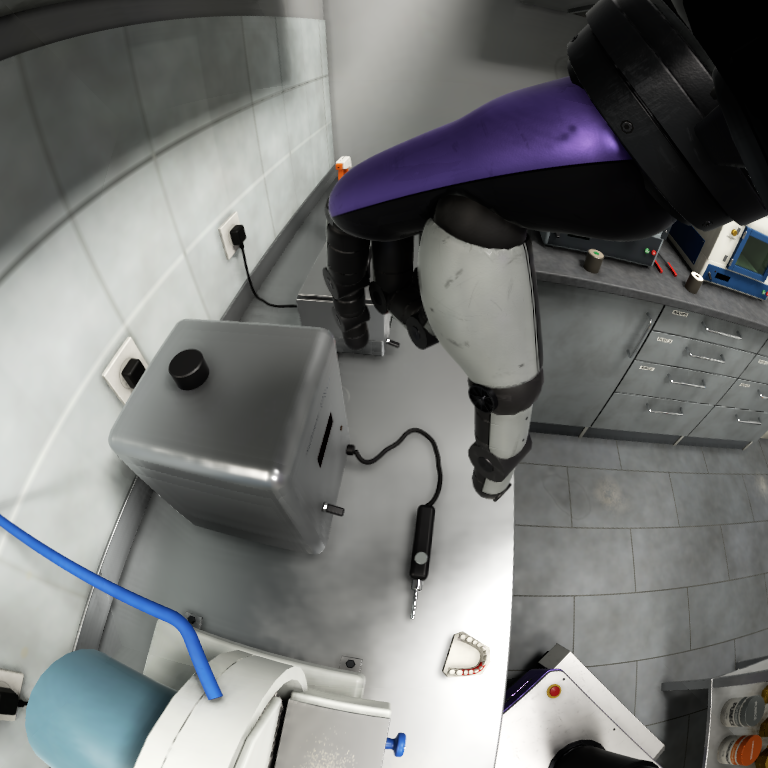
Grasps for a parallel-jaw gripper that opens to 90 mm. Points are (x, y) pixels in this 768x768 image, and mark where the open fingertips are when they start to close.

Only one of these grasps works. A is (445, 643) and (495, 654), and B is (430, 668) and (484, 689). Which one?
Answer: A

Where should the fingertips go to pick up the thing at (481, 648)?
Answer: [[442, 643], [496, 662]]

